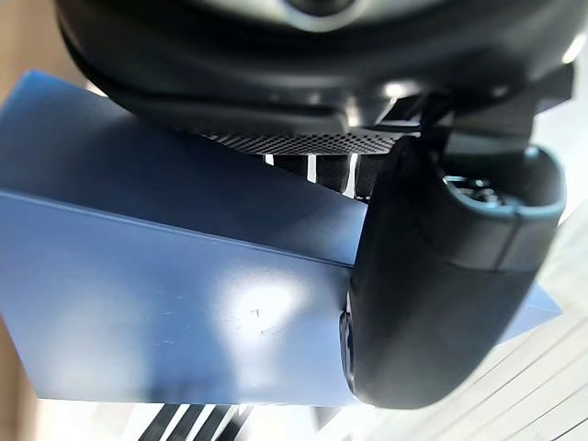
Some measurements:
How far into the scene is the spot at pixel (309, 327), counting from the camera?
Approx. 10.2cm.
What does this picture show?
A close-up from a gripper's camera shows black gripper parts against a shiny blue, flat-sided object, with a pale striped surface behind.
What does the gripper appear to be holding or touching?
It appears to be touching a shiny blue object with flat sides.
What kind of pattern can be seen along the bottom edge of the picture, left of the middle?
There are black and white diagonal stripes.
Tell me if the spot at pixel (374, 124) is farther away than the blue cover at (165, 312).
No.
